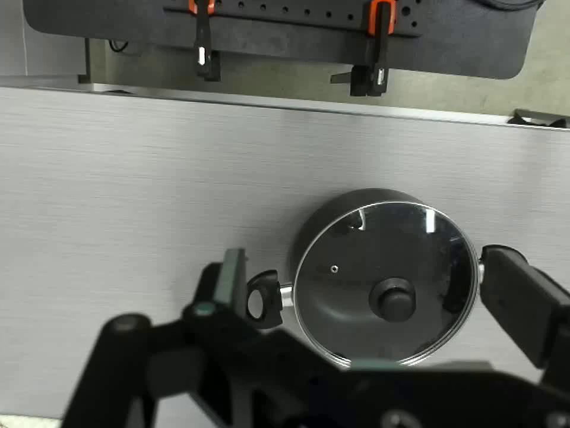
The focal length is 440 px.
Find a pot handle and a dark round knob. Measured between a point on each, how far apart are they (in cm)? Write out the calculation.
Pot handle: pixel (263, 284), depth ≈ 57.6 cm
Dark round knob: pixel (392, 293), depth ≈ 56.3 cm
Offset across the image ≈ 16.7 cm
Depth offset = 57.6 − 56.3 = 1.3 cm
Straight-line distance = √(offset across the image² + depth offset²) = √(16.7² + 1.3²) = 16.8 cm
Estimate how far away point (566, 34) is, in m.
1.453
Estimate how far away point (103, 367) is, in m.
0.095
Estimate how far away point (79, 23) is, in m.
0.566
